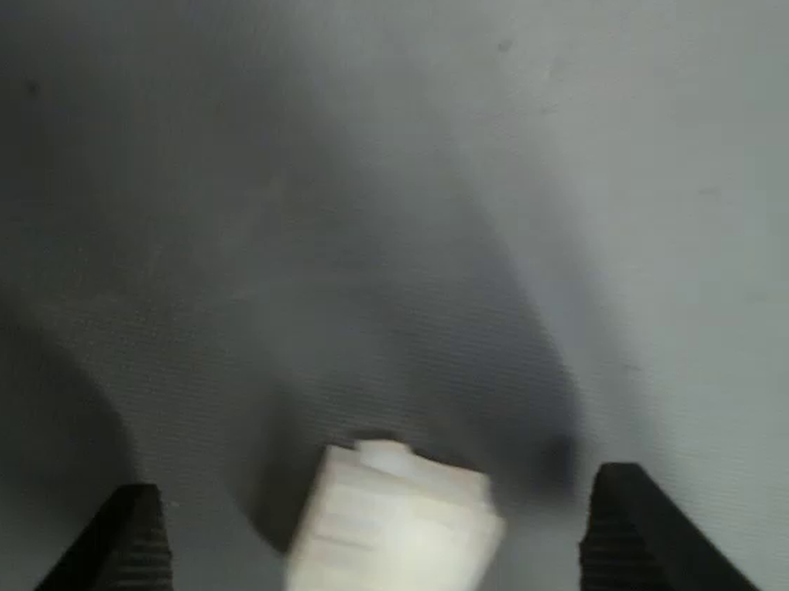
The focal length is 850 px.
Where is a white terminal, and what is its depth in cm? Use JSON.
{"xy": [401, 529], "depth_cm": 11.5}
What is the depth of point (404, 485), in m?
0.12
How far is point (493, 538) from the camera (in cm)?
11.9
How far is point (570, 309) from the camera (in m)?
0.11
